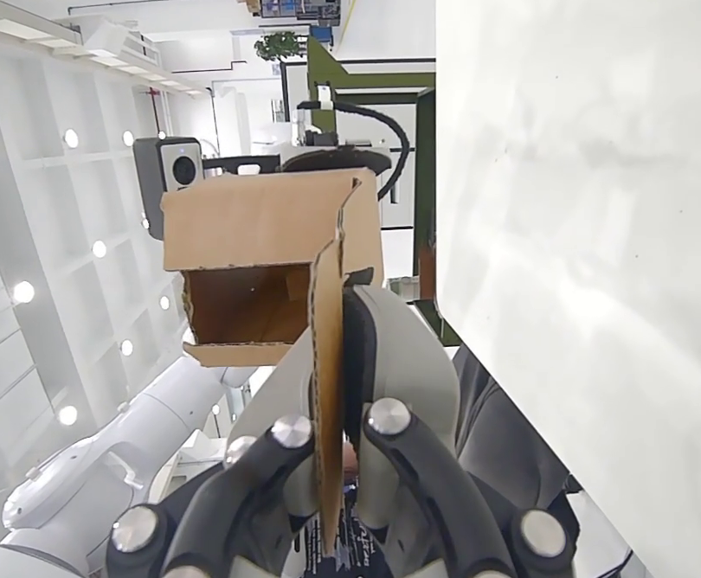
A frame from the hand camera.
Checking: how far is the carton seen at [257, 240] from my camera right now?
Looks like 14.4 cm.
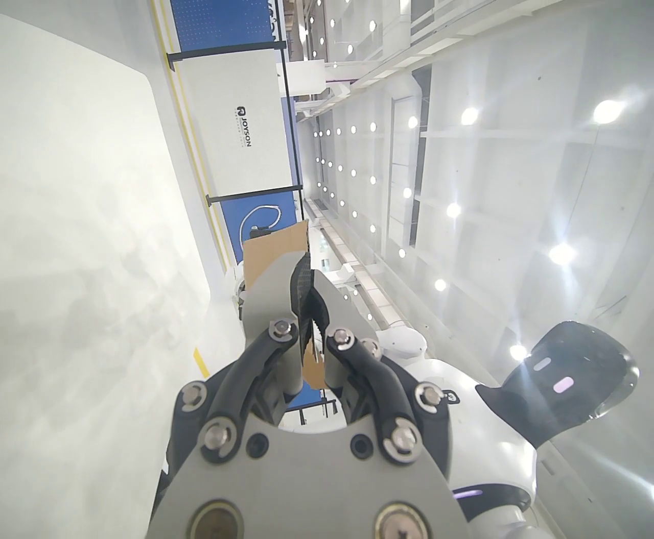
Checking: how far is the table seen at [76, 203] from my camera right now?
Looks like 28.6 cm.
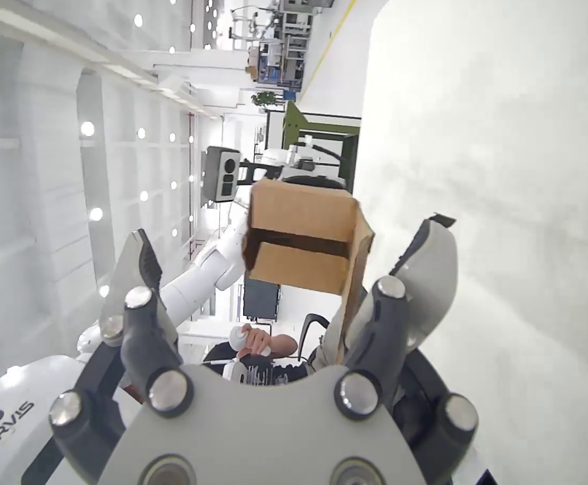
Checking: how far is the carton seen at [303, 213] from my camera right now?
Looks like 18.0 cm.
